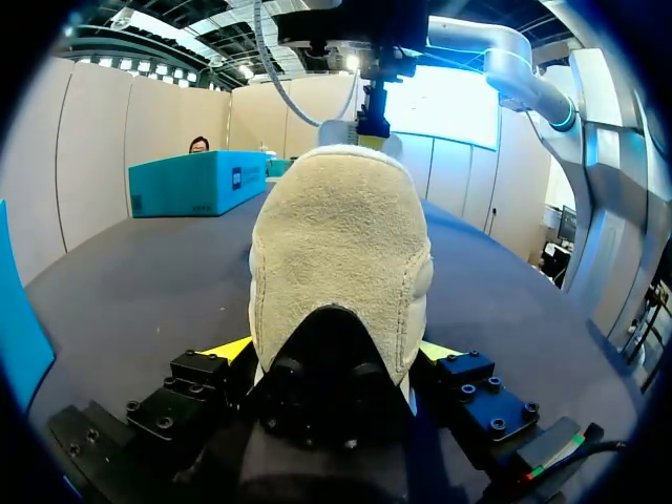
Question: How distant is the spot at 201,368 from the spot at 448,354 (cm)? No need to be exact. Write numbers in words.
Answer: Ten centimetres

Question: Does the camera see the spot at 187,202 at a greater distance than the spot at 448,354? True or false?
Answer: True

Question: In terms of distance to the camera, which is greater: the spot at 441,259 or the spot at 461,104?
Answer: The spot at 461,104

Question: The spot at 201,368 is how far from the camera (cm)? No need to be exact. Write numbers in words.
Answer: Six centimetres

